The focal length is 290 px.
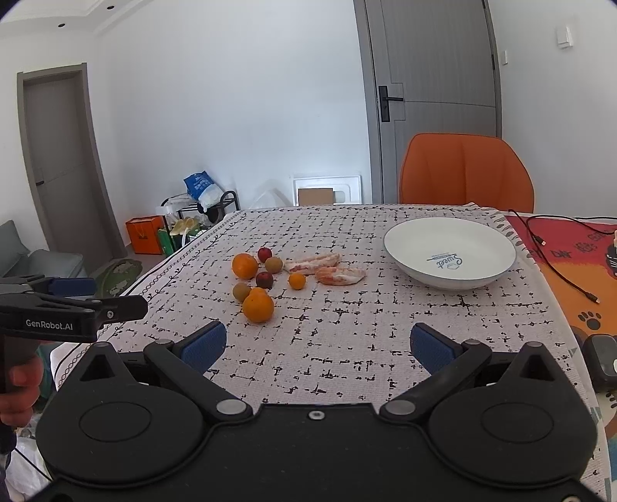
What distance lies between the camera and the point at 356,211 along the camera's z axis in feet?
2.152

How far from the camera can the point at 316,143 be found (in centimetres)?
181.0

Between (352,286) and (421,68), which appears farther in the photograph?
(421,68)

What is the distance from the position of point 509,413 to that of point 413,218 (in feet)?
1.841

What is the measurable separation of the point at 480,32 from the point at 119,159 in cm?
314.5

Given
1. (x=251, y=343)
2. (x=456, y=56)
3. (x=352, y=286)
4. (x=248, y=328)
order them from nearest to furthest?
(x=251, y=343), (x=248, y=328), (x=352, y=286), (x=456, y=56)

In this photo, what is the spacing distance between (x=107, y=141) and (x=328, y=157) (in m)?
2.161

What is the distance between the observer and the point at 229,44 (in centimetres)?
157.0

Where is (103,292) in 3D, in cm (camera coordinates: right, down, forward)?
(-175.3, 30.6, 188.0)

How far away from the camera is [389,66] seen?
57.14 inches

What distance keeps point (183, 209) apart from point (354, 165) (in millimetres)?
1359

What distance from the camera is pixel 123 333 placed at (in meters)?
0.331

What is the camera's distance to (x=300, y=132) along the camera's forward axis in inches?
70.79

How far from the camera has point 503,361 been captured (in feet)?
0.244

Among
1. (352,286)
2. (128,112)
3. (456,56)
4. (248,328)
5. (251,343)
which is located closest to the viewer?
(251,343)

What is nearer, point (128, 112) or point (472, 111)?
point (472, 111)

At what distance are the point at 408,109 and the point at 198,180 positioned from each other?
1535 mm

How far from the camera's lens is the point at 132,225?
233.5 centimetres

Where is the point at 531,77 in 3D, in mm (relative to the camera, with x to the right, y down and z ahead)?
(1049, -866, 898)

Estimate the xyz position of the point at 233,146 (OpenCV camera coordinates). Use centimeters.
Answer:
(-61.3, -78.9, 194.7)

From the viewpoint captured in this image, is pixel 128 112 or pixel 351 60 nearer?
pixel 351 60

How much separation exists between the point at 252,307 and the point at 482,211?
53.6 centimetres

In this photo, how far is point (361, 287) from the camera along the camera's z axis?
15.22 inches
